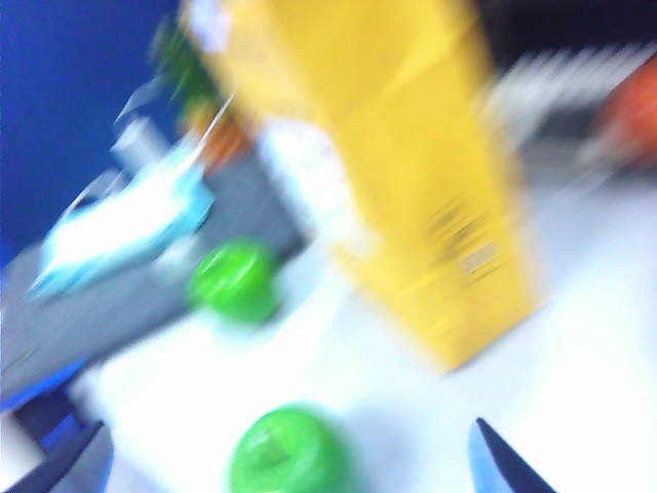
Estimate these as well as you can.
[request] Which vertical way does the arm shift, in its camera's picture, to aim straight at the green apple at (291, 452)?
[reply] Down, toward the green apple at (291, 452).
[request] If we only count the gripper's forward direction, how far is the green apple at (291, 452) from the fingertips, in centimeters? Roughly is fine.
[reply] Approx. 11 centimeters.
